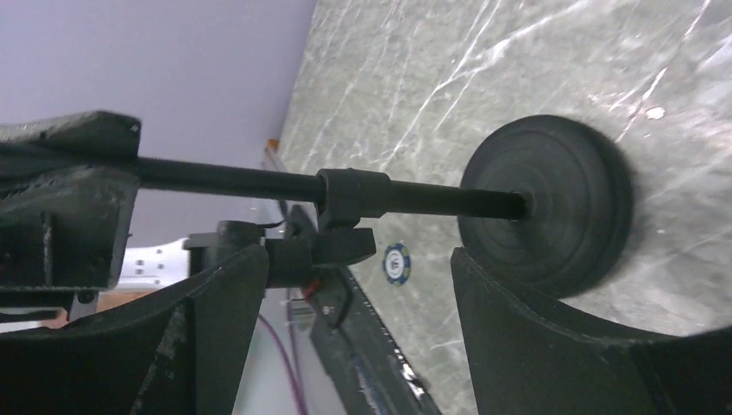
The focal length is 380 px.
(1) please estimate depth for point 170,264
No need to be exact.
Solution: 16 inches
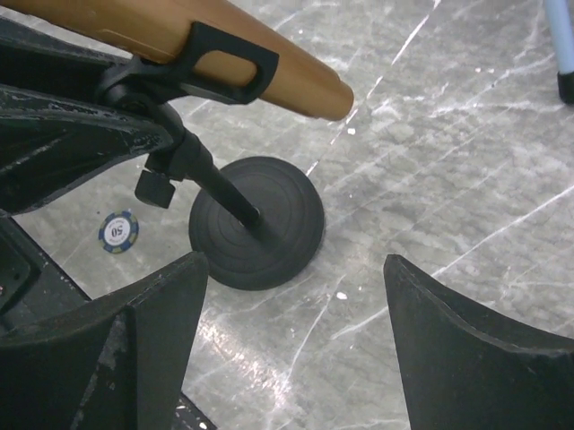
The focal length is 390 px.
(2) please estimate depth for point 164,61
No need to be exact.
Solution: 6 inches
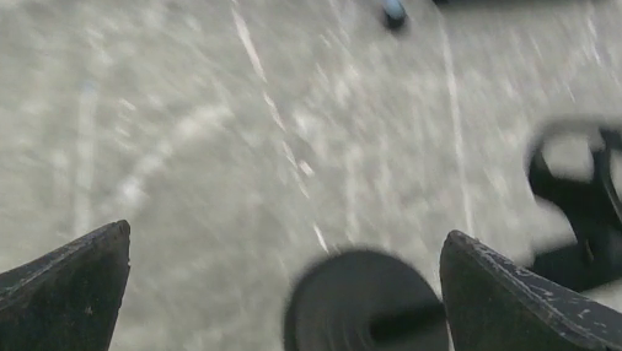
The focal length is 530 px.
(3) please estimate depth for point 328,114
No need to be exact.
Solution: 16 inches
